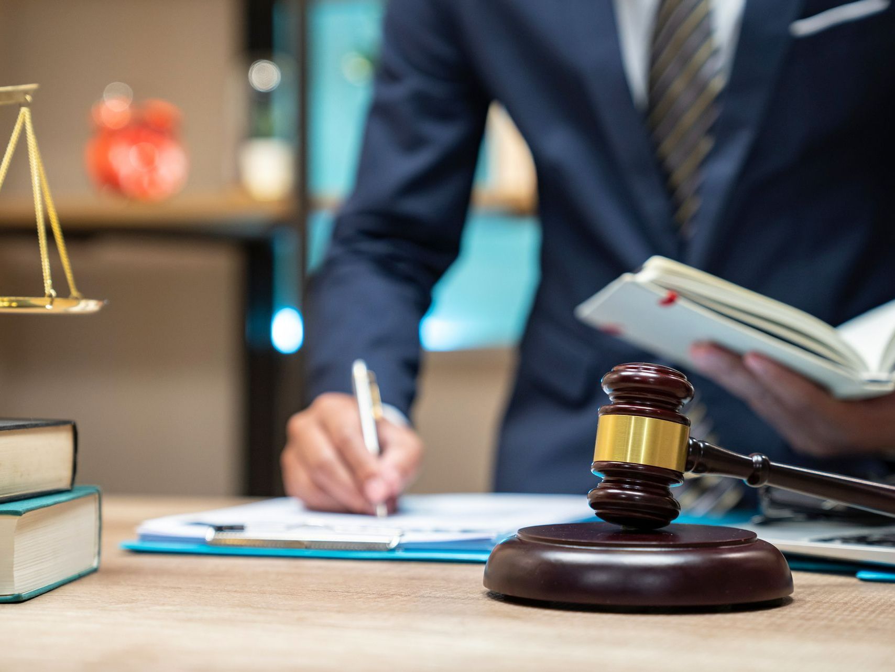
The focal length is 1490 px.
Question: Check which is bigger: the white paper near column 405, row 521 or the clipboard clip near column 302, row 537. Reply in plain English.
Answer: Larger one: the white paper.

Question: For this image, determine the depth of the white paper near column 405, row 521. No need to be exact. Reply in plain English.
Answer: About 881 mm from the camera.

